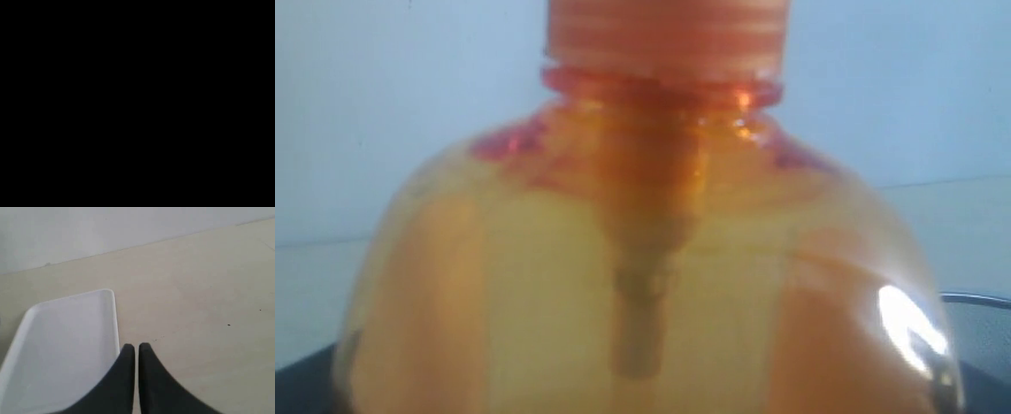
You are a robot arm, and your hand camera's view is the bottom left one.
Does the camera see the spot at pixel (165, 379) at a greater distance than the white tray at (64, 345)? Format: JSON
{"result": false}

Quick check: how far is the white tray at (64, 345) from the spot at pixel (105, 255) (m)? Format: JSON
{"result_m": 0.364}

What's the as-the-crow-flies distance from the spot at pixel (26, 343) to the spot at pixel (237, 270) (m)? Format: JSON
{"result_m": 0.462}

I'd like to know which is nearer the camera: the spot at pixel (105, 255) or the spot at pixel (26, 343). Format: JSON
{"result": "spot at pixel (26, 343)"}

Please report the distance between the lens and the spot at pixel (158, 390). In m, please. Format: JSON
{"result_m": 0.072}

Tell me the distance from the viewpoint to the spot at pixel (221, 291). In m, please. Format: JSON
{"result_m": 0.426}

